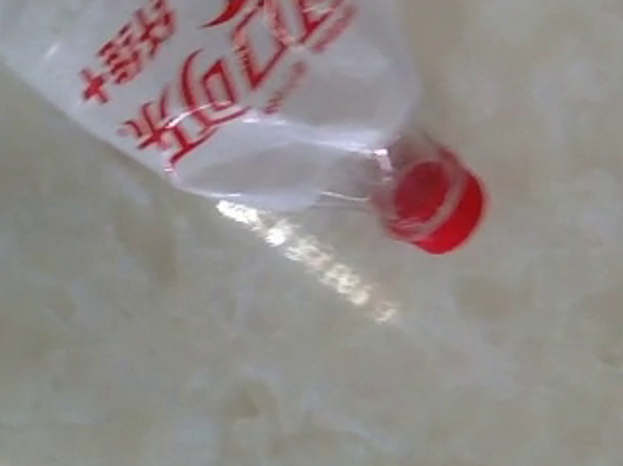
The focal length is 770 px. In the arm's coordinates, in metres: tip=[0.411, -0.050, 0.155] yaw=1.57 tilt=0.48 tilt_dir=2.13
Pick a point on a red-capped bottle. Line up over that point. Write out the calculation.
Red-capped bottle: at (177, 33)
Going straight down, the gripper lands at: (166, 186)
Gap right in the picture ≈ 0.000 m
Gap up in the picture ≈ 0.041 m
Picture right, in the arm's axes = (cos(yaw), sin(yaw)) = (cos(1.57), sin(1.57)) = (0.001, 1.000)
Picture up, in the arm's axes = (-sin(yaw), cos(yaw)) = (-1.000, 0.001)
Move = gap right × picture right + gap up × picture up = 0.000 × (0.001, 1.000) + 0.041 × (-1.000, 0.001) = (-0.041, 0.000) m
Target = tip + move = (0.411, -0.050) + (-0.041, 0.000) = (0.370, -0.050) m
Length of the move = √((-0.041)² + 0.000²) = 0.041 m
Lined up before moving (within 0.02 m)? 0.041 ≥ 0.02, so no
